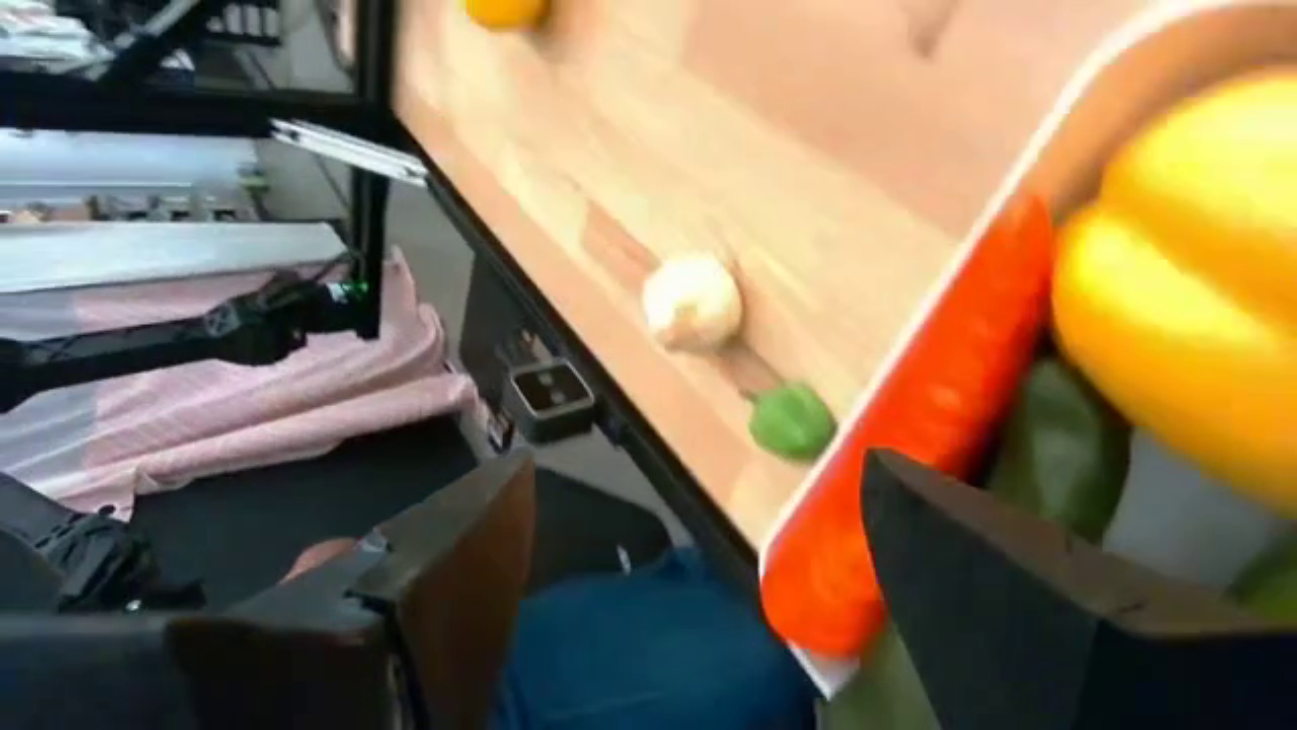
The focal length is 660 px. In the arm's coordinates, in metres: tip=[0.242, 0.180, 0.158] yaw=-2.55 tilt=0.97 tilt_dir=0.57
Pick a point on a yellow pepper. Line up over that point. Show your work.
Yellow pepper: pixel (1188, 264)
Going straight down, the gripper lands at: (975, 382)
Gap right in the image ≈ 0.035 m
Gap up in the image ≈ 0.033 m
Image right, in the arm's axes = (cos(yaw), sin(yaw)) = (cos(-2.55), sin(-2.55)) = (-0.830, -0.558)
Image up, in the arm's axes = (-sin(yaw), cos(yaw)) = (0.558, -0.830)
Move = gap right × image right + gap up × image up = 0.035 × (-0.830, -0.558) + 0.033 × (0.558, -0.830) = (-0.011, -0.047) m
Goal = tip + move = (0.242, 0.180) + (-0.011, -0.047) = (0.231, 0.133) m
Length of the move = √((-0.011)² + (-0.047)²) = 0.048 m
Lined up already (within 0.02 m)? 0.048 ≥ 0.02, so no
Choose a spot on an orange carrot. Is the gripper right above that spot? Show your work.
Orange carrot: pixel (923, 439)
Going straight down, the gripper lands at: (975, 382)
Gap right in the image ≈ -0.009 m
Gap up in the image ≈ -0.017 m
Image right, in the arm's axes = (cos(yaw), sin(yaw)) = (cos(-2.55), sin(-2.55)) = (-0.830, -0.558)
Image up, in the arm's axes = (-sin(yaw), cos(yaw)) = (0.558, -0.830)
Move = gap right × image right + gap up × image up = -0.009 × (-0.830, -0.558) + (-0.017) × (0.558, -0.830) = (-0.002, 0.019) m
Goal = tip + move = (0.242, 0.180) + (-0.002, 0.019) = (0.240, 0.199) m
Length of the move = √((-0.002)² + 0.019²) = 0.019 m
Lined up (within 0.02 m)? 0.019 < 0.02, so yes
